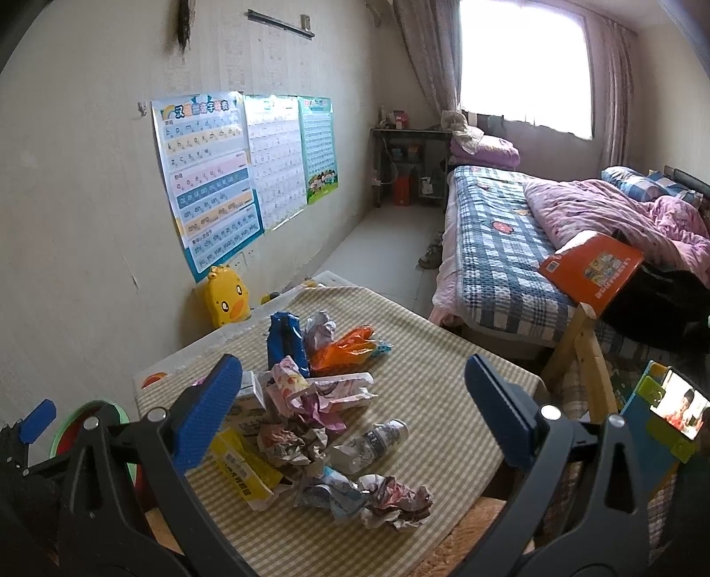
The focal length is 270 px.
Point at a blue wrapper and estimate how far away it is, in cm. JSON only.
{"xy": [284, 337], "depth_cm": 39.0}
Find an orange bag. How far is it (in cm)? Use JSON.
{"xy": [346, 346], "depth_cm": 39.8}
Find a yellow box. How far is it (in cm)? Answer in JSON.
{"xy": [240, 466], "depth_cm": 24.6}
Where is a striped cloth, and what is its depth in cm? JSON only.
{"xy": [444, 400], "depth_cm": 35.9}
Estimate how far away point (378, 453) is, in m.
0.27
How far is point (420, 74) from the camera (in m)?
1.92
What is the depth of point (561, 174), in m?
1.92
